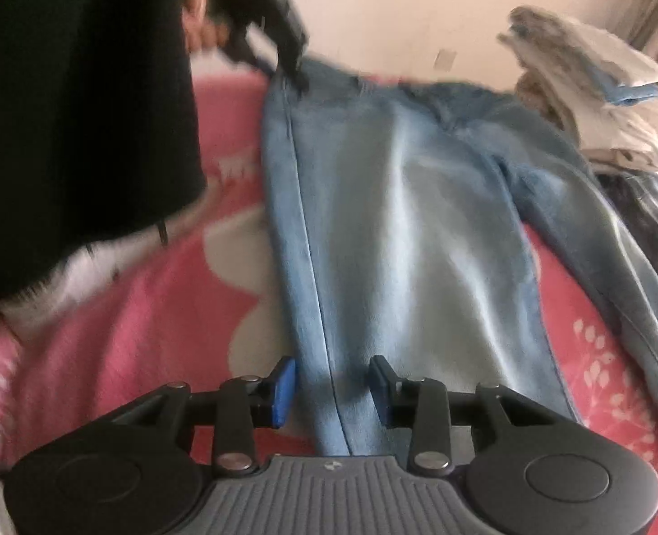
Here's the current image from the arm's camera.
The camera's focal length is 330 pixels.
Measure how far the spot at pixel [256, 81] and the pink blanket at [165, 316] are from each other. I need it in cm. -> Looks like 33.0 centimetres.
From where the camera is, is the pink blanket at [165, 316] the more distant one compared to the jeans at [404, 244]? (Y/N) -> N
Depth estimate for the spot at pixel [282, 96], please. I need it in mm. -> Close to 340 millimetres.
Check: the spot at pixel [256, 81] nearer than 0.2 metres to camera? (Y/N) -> N
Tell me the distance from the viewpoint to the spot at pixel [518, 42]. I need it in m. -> 0.389 metres.
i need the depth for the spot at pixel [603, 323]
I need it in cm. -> Its depth is about 22.9 centimetres.
